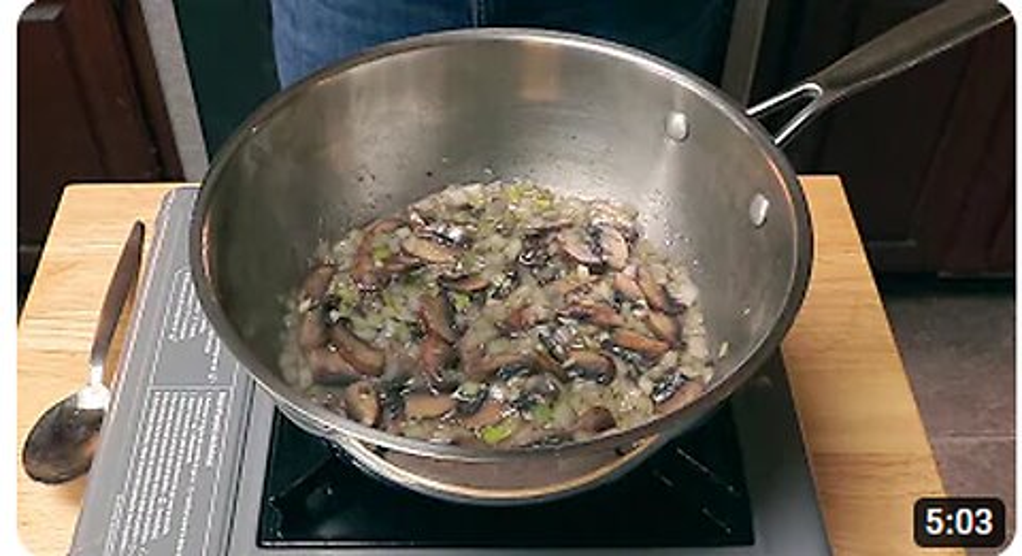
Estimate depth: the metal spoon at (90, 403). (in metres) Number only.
1.072
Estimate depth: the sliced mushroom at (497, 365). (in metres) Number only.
1.057
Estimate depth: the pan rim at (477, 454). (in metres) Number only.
0.890
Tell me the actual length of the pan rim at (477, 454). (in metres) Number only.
0.278
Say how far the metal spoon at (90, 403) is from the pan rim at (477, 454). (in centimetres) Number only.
27.5
